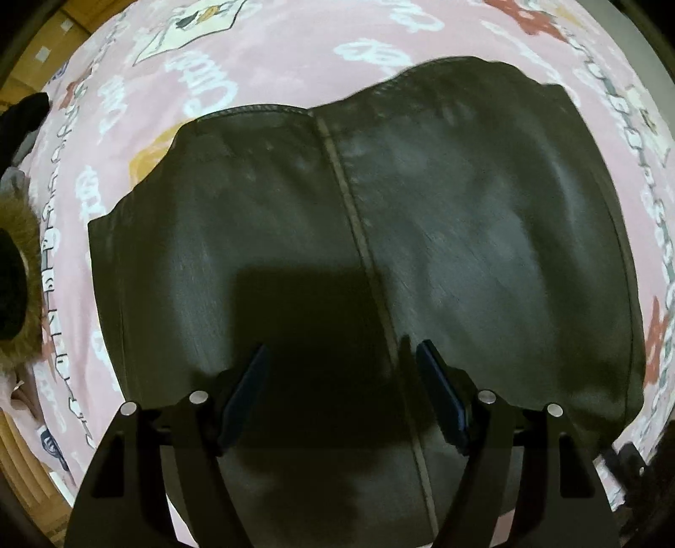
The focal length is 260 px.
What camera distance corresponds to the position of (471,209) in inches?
5.64

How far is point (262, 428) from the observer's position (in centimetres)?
12.6

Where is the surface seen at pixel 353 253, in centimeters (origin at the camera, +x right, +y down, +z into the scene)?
(0.8, -1.3, 14.8)

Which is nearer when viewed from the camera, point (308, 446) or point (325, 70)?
point (308, 446)

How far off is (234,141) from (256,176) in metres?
0.038

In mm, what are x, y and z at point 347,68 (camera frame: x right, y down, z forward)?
(8, -183, 175)

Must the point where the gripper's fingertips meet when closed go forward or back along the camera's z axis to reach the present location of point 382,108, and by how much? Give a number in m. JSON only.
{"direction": "forward", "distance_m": 0.031}

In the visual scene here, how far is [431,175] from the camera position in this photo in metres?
0.150

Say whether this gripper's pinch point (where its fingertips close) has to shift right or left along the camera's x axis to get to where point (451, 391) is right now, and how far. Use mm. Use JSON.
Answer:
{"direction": "right", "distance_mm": 39}

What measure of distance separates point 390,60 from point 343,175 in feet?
0.458

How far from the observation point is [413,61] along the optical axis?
0.170m

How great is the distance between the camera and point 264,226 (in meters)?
0.148

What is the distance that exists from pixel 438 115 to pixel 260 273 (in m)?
0.162

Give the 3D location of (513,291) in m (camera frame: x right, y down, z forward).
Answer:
(0.108, 0.009, 0.135)

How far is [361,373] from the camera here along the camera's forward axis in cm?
13.3

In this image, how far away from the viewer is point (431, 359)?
0.320 ft

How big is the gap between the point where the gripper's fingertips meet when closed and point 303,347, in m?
0.019

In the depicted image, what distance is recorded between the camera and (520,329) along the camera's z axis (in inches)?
5.12

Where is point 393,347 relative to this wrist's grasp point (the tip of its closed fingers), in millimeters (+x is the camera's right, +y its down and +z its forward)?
(30, 4, 7)

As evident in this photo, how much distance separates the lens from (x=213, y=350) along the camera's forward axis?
5.28 inches

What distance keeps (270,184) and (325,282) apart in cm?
7.1

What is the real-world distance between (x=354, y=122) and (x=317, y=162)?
43mm

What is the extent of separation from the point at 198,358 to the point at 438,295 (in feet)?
0.474

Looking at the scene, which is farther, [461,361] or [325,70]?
[325,70]
